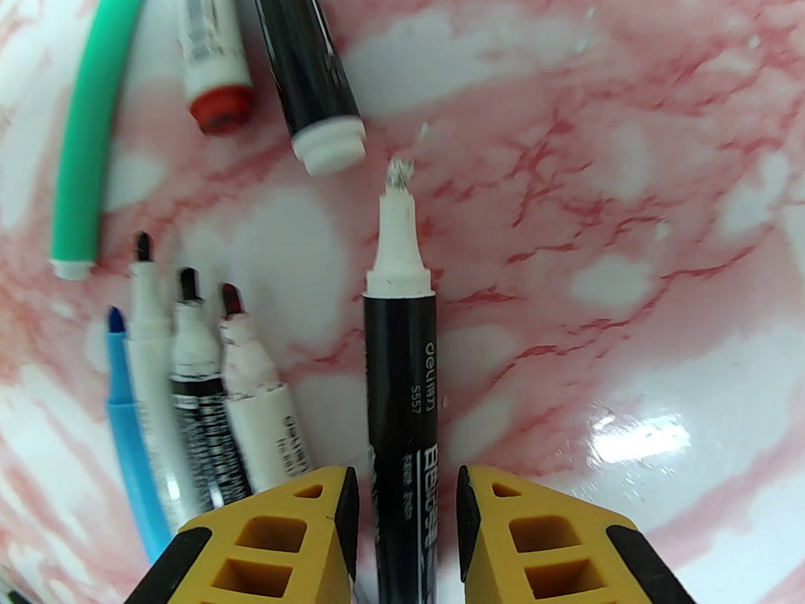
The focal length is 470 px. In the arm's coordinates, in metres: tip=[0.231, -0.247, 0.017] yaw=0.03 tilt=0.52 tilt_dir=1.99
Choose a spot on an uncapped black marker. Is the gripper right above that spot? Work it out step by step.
Uncapped black marker: pixel (399, 381)
Spot straight below the gripper: (381, 468)
Error right in the picture ≈ 0.005 m
Error up in the picture ≈ 0.021 m
Picture right, in the arm's axes = (cos(yaw), sin(yaw)) = (cos(0.03), sin(0.03)) = (1.000, 0.030)
Picture up, in the arm's axes = (-sin(yaw), cos(yaw)) = (-0.030, 1.000)
Move = error right × picture right + error up × picture up = 0.005 × (1.000, 0.030) + 0.021 × (-0.030, 1.000) = (0.004, 0.021) m
New position = tip + move = (0.231, -0.247) + (0.004, 0.021) = (0.235, -0.226) m
Distance to move = √(0.004² + 0.021²) = 0.021 m
Lined up (within 0.02 m)? 0.021 ≥ 0.02, so no
